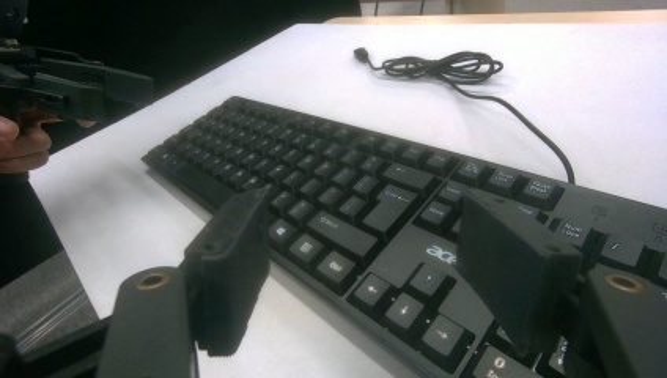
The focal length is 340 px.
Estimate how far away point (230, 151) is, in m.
0.30
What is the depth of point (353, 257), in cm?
18.6
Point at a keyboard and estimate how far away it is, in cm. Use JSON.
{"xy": [368, 186], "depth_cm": 21.7}
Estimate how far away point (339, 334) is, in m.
0.17
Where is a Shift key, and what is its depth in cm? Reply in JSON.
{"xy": [348, 238], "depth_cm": 19.3}
